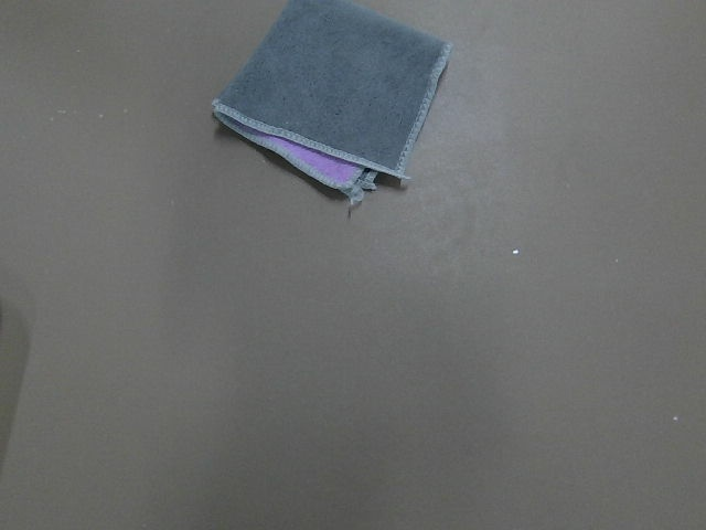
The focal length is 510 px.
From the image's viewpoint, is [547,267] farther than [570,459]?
Yes

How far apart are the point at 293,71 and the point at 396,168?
0.321 ft

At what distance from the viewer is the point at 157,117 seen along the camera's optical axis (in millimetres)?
349

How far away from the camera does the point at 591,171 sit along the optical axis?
33.2 centimetres

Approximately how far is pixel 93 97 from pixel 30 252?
115 mm

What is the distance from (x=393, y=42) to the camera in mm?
348

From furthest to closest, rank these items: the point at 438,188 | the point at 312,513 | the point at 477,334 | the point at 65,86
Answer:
the point at 65,86 → the point at 438,188 → the point at 477,334 → the point at 312,513

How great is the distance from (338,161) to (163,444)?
0.199m

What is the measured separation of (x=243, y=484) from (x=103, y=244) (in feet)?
0.563

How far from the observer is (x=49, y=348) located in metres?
0.307

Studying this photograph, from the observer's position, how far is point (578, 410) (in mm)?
293

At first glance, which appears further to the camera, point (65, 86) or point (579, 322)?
point (65, 86)

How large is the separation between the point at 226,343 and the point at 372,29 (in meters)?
0.232

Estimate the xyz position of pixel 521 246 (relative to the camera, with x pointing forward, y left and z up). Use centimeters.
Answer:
(32.0, -10.4, 1.0)

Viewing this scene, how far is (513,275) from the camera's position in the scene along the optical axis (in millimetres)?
315

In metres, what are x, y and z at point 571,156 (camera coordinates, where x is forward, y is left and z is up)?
(0.336, -0.143, 0.070)

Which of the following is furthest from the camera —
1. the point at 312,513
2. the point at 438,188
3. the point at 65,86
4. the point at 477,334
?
the point at 65,86

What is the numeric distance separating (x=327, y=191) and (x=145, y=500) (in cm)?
21.0

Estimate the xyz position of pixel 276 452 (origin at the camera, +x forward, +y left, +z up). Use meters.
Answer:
(0.289, 0.044, -0.107)

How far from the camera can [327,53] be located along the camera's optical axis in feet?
1.144

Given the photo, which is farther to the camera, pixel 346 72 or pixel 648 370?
pixel 346 72

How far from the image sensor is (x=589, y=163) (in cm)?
33.4

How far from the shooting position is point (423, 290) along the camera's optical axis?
0.313 m
